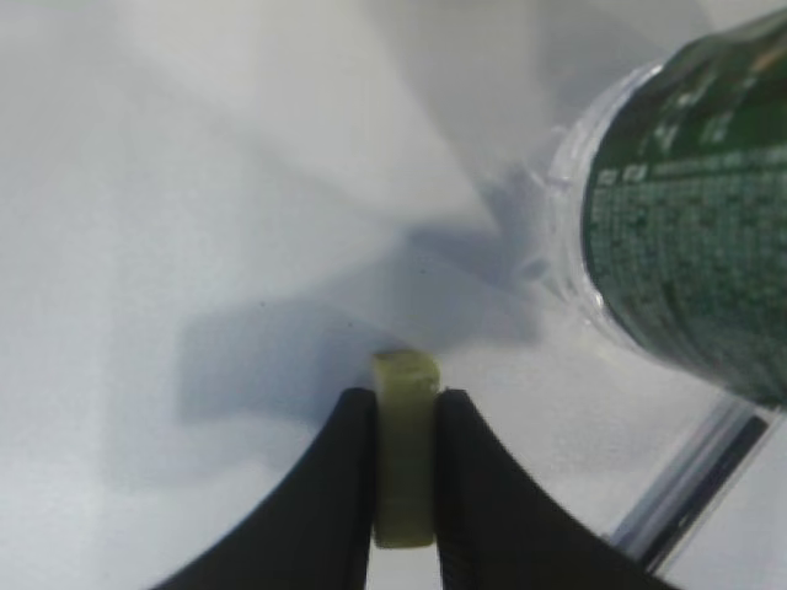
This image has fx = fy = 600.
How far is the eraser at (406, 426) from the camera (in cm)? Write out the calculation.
True span ≈ 3.7 cm
Opposite edges: (406, 349), (406, 548)
Apparent span = 548 - 349 = 199 px
Depth = focal length × true span / apparent span = 600 × 3.7 / 199 = 11.2 cm
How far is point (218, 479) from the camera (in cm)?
12.8
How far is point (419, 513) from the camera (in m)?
0.110
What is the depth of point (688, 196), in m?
0.072
